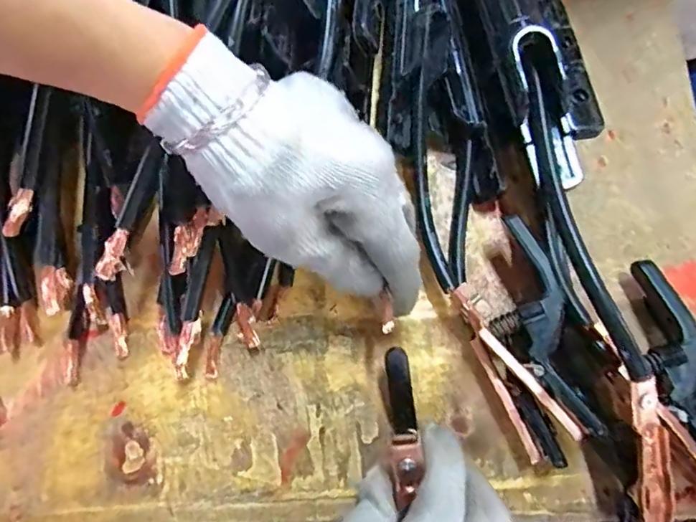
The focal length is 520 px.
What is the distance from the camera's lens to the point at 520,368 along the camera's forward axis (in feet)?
0.878

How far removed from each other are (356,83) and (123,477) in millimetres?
262

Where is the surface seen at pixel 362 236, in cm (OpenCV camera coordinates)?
(0.6, -1.1, 22.9)

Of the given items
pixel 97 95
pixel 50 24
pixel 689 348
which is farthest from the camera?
pixel 689 348

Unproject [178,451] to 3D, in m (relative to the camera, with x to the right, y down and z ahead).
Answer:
(-0.096, 0.108, 0.294)

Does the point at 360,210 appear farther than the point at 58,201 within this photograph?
No

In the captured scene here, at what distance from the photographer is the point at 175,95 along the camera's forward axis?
19.5cm

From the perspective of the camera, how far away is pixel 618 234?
1.045ft

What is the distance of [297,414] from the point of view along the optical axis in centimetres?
29.7

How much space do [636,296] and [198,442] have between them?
26.7 centimetres

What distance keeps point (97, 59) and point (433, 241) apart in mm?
183

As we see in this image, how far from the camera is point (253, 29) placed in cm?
26.3

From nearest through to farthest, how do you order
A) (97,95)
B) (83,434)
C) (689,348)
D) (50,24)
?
(50,24) → (97,95) → (689,348) → (83,434)

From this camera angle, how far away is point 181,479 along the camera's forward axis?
0.954 feet

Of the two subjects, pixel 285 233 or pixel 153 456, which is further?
pixel 153 456

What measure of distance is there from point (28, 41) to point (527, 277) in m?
0.271

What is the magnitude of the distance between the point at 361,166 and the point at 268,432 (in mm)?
168

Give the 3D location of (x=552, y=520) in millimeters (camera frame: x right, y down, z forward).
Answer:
(110, 141, 281)

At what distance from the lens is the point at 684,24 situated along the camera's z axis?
0.465m

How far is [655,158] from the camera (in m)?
0.327

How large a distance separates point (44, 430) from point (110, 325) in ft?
0.224

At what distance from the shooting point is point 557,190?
0.275 metres
